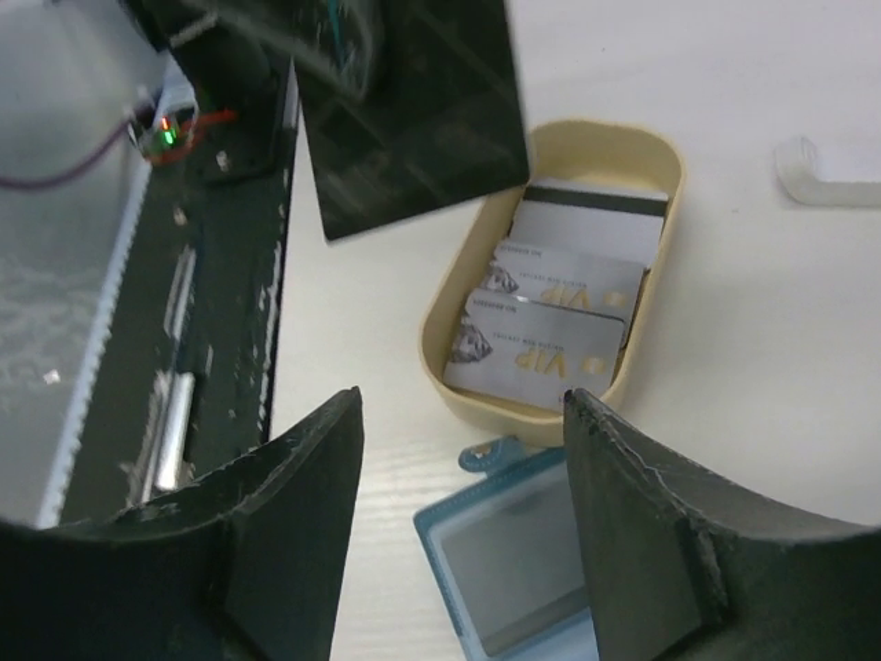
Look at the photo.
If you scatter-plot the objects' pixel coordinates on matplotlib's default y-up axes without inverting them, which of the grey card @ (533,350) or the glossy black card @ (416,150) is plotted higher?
the grey card
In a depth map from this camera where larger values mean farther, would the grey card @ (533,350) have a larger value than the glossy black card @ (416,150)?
yes
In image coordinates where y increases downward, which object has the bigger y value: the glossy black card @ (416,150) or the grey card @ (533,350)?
the grey card
